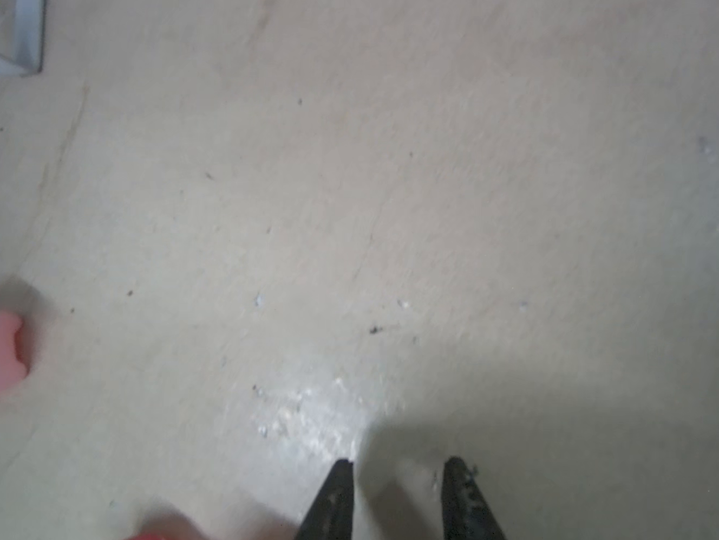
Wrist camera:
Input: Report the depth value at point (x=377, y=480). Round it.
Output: 10 cm
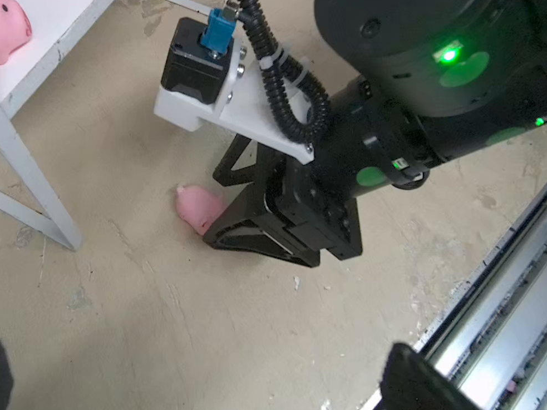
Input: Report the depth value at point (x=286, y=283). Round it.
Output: 31 cm
